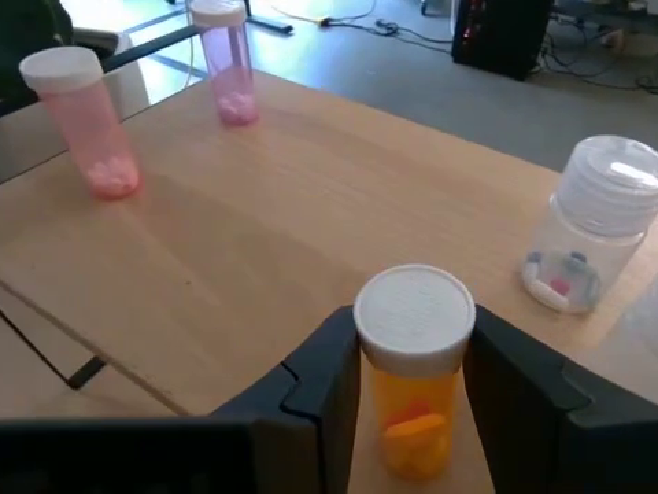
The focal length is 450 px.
Jaw opening for the pink bottle seen at [61, 70]? (in centimetres) Just the number. 2.3
which one is more distant the pink bottle seen at [61, 70] or the small orange bottle seen at [414, 302] pink bottle
